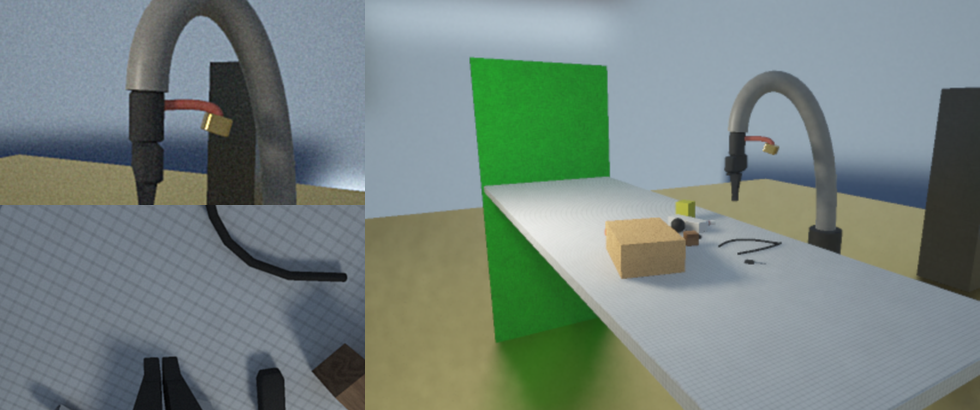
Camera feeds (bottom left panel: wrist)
Input: If the end effector should aim straight at the USB stick, what in-plane move is needed (centimetres)?
Output: Adjust 8.9 centimetres to the right and 7.7 centimetres down.
Input: Before grasping the block at (x=352, y=383), what lateral and vertical alignment move is needed (centimetres)?
Output: Shift 13.2 centimetres to the right and 5.1 centimetres down.
Input: fingertips to the USB stick, forward component along the gripper's axis only (centimetres)?
Output: Looks like 8.8 centimetres.
Input: Ignoring left-right and up-down, how far ahead of the fingers along the gripper's pointing direction is the block at (x=352, y=383) (centimetres)?
Output: 6.7 centimetres along the approach axis.
